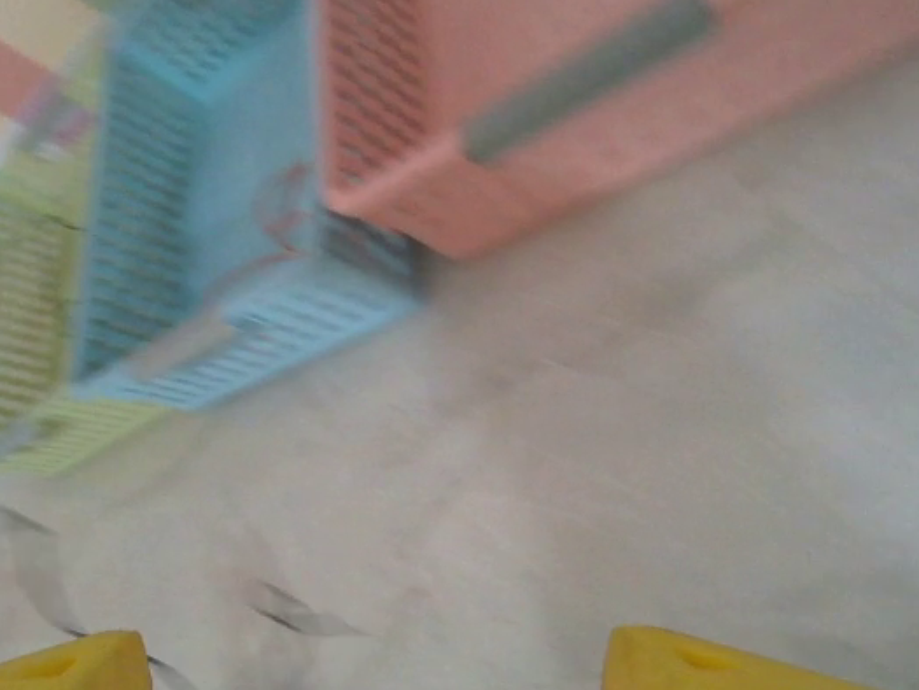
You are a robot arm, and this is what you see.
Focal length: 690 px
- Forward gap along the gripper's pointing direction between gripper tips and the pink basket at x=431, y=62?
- Around 13.7 inches forward.
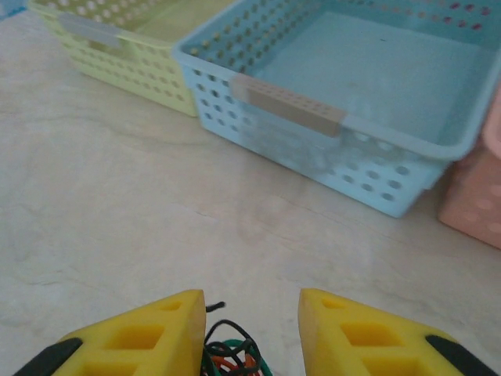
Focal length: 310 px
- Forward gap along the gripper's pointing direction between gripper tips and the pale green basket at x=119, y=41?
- Around 8.7 inches forward.
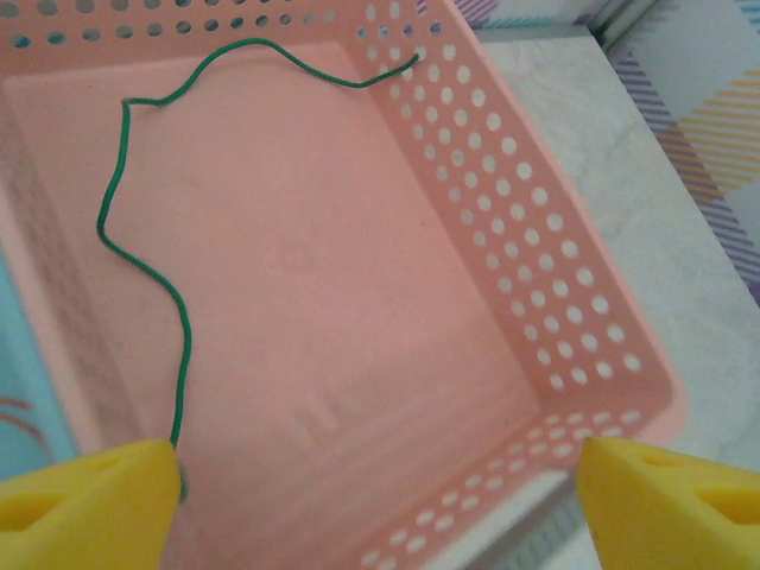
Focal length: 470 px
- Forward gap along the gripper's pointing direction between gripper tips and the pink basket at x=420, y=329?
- Around 5.9 inches forward.
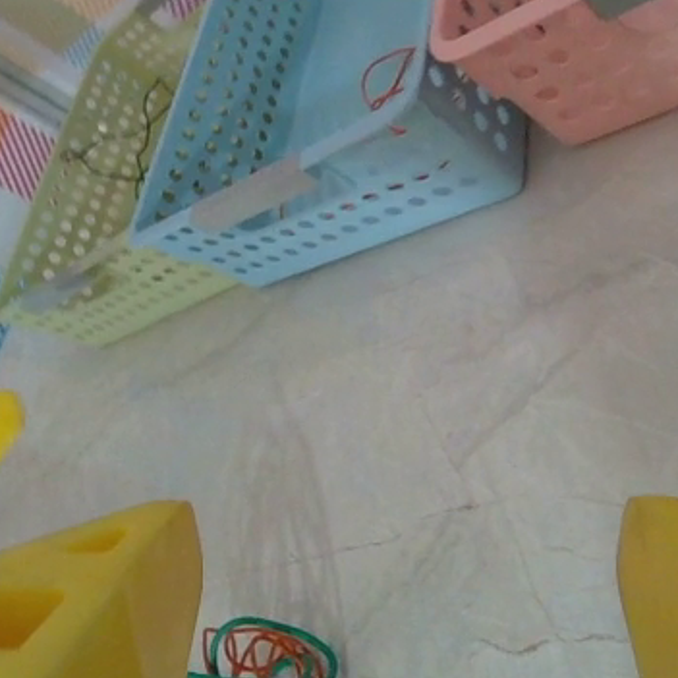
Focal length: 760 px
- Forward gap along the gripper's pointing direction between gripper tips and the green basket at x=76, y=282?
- Around 13.1 inches forward.
